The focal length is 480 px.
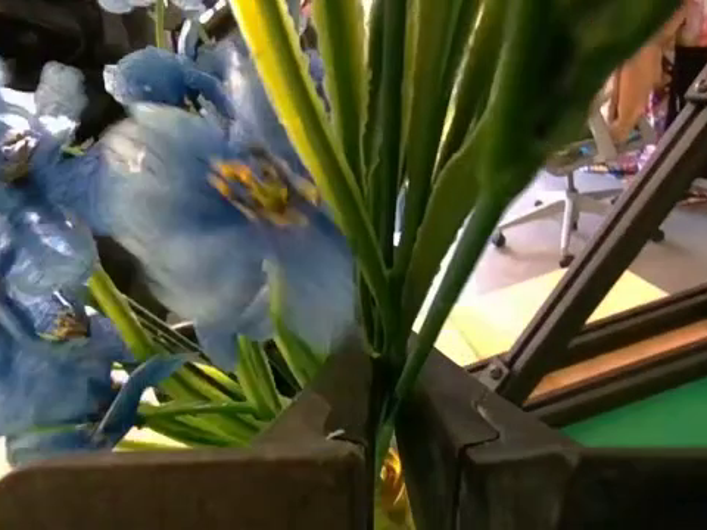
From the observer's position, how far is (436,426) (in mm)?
68

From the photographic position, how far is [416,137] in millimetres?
76

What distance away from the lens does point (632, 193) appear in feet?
0.946

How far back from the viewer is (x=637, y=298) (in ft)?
1.392

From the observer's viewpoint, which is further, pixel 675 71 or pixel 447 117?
pixel 675 71

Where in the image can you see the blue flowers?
[39,252]

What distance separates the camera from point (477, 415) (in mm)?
67

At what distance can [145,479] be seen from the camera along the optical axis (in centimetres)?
3.5

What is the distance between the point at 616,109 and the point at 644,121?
0.720 feet

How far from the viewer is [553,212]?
234.5 centimetres

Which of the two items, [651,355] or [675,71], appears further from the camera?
[675,71]

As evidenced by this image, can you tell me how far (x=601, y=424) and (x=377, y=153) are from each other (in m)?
0.322

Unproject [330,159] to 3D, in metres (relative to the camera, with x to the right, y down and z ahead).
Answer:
(-0.004, -0.017, 0.076)

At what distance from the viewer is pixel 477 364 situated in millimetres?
373

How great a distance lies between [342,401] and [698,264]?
2.126 meters

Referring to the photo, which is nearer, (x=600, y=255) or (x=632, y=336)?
(x=600, y=255)

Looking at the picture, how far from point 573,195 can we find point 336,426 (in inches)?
95.02

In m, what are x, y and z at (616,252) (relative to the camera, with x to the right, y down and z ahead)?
(0.156, -0.007, 0.287)
